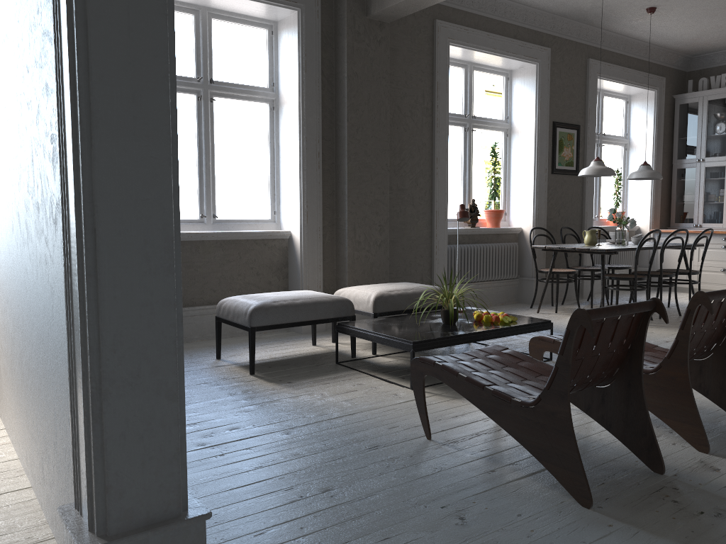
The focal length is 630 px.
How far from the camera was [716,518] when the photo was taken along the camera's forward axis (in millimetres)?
2169

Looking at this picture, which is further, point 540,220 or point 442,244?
point 540,220

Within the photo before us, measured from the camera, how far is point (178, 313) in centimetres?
151

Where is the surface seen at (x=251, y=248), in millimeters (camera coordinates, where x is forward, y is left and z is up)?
(5447, 1204, 206)

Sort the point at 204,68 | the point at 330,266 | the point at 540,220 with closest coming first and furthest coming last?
1. the point at 204,68
2. the point at 330,266
3. the point at 540,220

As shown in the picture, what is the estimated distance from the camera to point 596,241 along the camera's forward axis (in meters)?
6.62

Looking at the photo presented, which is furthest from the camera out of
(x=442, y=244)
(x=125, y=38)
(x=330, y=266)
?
(x=442, y=244)

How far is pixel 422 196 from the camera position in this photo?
629 centimetres

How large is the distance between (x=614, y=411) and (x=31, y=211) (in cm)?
236

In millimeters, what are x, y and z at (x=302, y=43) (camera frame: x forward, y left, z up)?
(5336, 746, 1943)

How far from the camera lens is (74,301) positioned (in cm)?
146

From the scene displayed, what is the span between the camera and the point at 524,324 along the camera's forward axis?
4.34 meters

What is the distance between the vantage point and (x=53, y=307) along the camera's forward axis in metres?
1.82

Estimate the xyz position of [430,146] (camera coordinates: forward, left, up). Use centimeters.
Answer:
(631, -41, 126)

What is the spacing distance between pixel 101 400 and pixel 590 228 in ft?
23.4

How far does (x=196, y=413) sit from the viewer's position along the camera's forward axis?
3304 millimetres

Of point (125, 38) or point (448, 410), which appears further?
point (448, 410)

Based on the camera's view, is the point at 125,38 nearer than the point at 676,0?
Yes

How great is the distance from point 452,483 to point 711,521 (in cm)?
91

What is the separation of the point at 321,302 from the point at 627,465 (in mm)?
2381

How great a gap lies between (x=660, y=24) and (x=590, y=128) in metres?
1.39

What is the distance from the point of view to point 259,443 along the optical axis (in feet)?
9.42

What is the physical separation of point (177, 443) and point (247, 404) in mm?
2005
